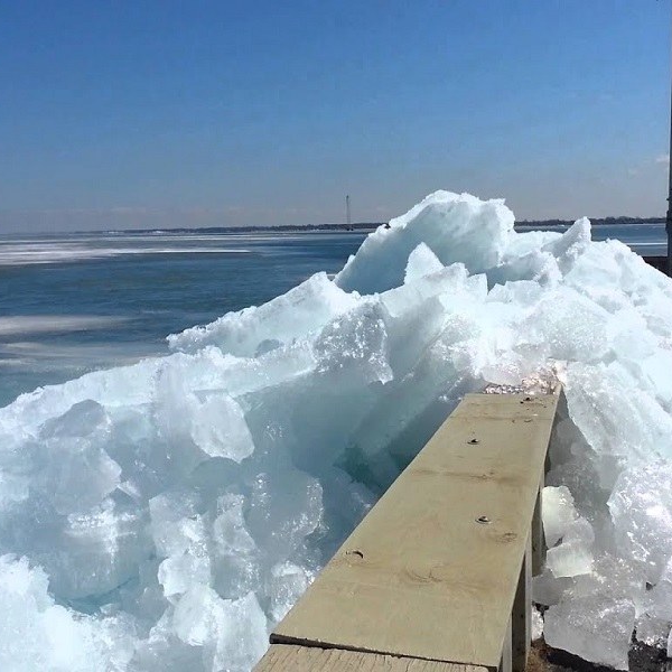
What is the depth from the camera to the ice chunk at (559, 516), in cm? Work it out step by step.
Edge pixels: (548, 486), (556, 544)
Actual size parallel to the image plane: about 30.9 cm
Size in pixels = sqrt((556 - 548)^2 + (544 - 486)^2) = 59 px
Focal length: about 790 px
Distance from the camera = focal length * actual size / size in pixels = 790 * 30.9 / 59 = 413.7 cm
